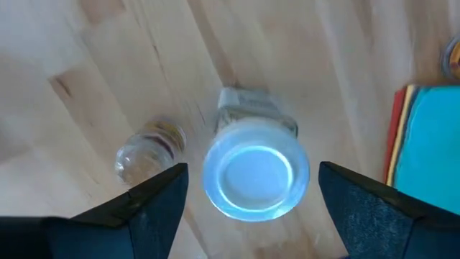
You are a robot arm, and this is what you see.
Prompt: In the image from the wrist camera, what shift lines the gripper up on the white lid seen at x=256, y=166? (Unit: centimeters)
Response: right 0.0, up 0.9

